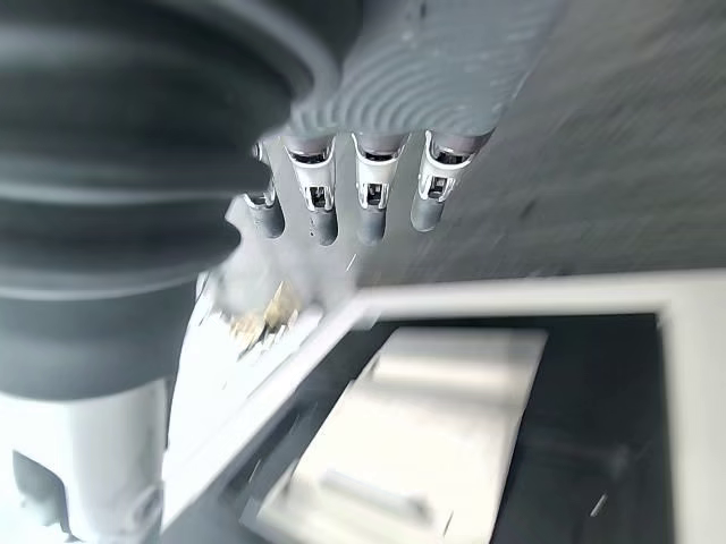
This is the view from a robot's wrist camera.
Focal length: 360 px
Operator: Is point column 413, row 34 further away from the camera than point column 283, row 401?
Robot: No.
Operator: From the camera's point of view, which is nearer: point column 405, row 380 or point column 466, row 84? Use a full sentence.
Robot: Weighing point column 405, row 380 against point column 466, row 84 for camera distance, the nearer is point column 466, row 84.
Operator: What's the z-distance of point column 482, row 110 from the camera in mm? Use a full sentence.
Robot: The z-distance from the camera to point column 482, row 110 is 87 millimetres.
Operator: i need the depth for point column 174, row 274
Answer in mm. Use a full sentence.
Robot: From where the picture was taken, point column 174, row 274 is about 60 millimetres away.
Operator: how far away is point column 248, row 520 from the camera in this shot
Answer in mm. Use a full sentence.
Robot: Point column 248, row 520 is at a depth of 503 millimetres.
